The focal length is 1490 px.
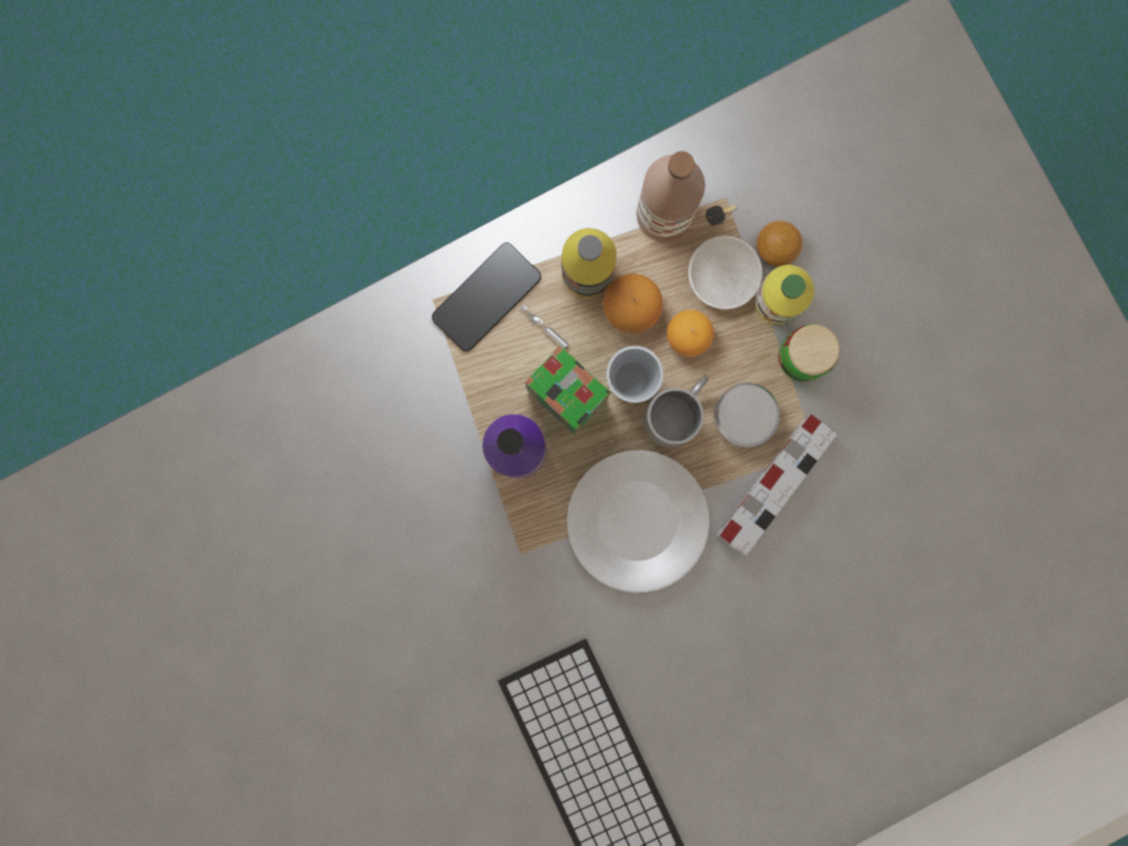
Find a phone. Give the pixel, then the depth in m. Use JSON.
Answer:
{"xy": [486, 296], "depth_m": 1.996}

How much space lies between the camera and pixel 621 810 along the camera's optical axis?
76.86 inches

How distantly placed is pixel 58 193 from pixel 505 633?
1396 millimetres

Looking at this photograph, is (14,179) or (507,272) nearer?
(507,272)

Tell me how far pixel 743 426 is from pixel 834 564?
224 mm

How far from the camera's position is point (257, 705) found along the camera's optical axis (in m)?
1.976

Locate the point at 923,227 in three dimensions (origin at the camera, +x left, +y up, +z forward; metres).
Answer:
(-0.485, 0.264, 2.010)

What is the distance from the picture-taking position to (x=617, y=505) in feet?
6.515

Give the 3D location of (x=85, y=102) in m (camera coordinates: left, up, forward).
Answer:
(0.905, 0.605, 2.815)

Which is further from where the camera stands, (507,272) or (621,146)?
(621,146)

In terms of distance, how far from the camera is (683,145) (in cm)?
201.6

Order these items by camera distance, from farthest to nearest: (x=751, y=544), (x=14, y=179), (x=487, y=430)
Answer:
1. (x=14, y=179)
2. (x=751, y=544)
3. (x=487, y=430)

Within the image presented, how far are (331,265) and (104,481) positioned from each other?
2.976 ft

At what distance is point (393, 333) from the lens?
6.570 feet

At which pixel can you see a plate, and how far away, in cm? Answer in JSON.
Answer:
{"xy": [637, 521], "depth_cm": 198.5}

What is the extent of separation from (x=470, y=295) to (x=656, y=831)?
748 mm

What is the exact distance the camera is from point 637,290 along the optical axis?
1.933 metres

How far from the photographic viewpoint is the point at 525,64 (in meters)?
2.819

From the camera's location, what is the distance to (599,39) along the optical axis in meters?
2.822
